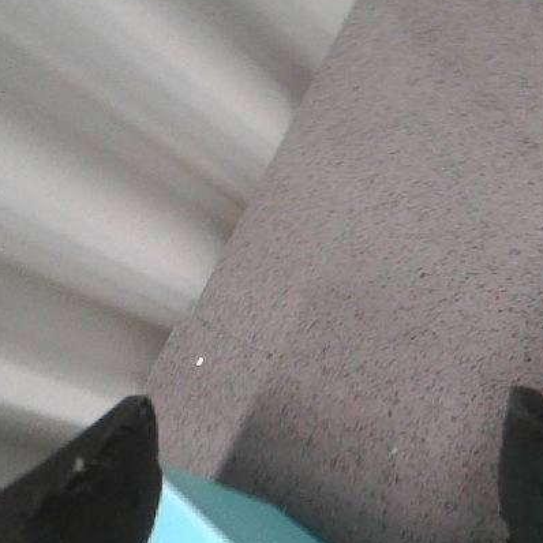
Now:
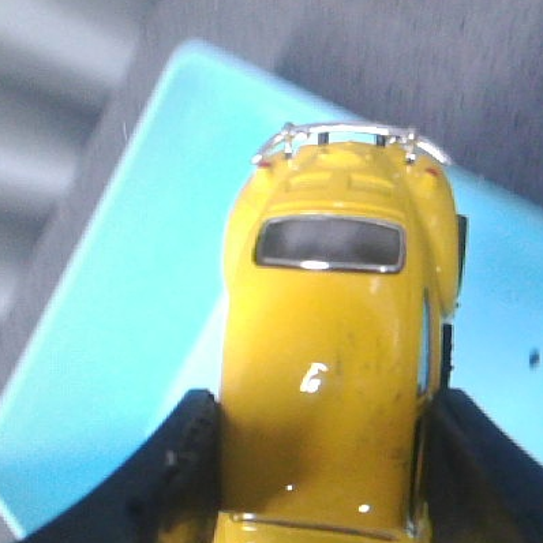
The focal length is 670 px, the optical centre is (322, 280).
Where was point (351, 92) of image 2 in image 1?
[293, 458]
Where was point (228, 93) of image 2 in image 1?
hidden
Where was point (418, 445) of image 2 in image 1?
moved
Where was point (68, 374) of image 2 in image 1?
out of view
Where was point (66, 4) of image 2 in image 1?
[55, 383]
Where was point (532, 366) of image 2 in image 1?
out of view
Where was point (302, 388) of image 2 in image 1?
out of view
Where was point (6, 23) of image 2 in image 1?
out of view
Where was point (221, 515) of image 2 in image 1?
moved
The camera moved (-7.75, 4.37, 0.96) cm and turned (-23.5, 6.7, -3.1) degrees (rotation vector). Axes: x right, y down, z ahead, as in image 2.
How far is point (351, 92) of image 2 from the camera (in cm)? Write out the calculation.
In image 1: (293, 458)
Lens distortion: small
Without the rotation = (293, 458) rotated by (23.5, -6.7, 3.1) degrees = (212, 175)
Shift in x = 212 - 351 = -139 px
Pixels from centre = 212 - 322 = -110 px
Depth = (focal length * move right - pixels from centre * move ahead) / shift = (670 * (-7.75) - (-110) * 0.96) / (-139) = (-5192.5 - (-105.6)) / (-139) = -5086.9 / (-139) = 36.6 cm
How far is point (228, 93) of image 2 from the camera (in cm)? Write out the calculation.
In image 1: hidden, so can't triangulate
Estimated depth ≈ 31.9 cm
